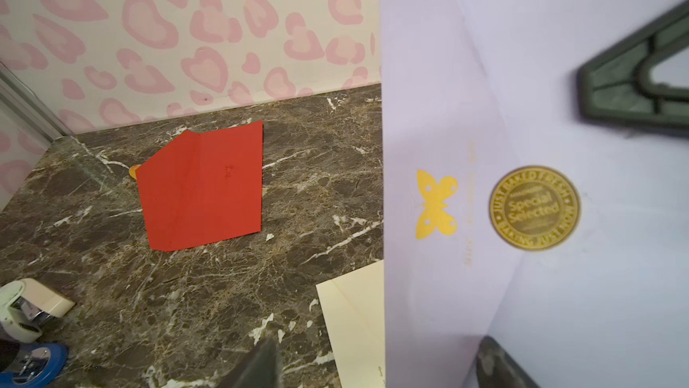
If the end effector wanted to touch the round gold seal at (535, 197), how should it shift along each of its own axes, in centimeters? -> right by 4.7 cm, up by 5.3 cm, forward by 0.8 cm
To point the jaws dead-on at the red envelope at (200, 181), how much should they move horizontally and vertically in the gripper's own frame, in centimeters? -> left by 24.7 cm, down by 6.3 cm
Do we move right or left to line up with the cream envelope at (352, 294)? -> left
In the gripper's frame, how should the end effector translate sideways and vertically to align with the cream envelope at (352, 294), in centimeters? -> left by 2.3 cm, down by 12.4 cm
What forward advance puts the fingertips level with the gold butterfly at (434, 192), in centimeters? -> 1.7 cm
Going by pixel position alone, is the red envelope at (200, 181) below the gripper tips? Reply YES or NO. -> NO
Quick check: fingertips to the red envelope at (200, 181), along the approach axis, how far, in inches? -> 11.4 in
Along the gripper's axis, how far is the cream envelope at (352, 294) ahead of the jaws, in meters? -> 0.149 m
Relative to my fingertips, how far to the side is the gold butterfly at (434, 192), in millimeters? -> right by 20 mm
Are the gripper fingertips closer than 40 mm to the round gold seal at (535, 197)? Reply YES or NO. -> NO
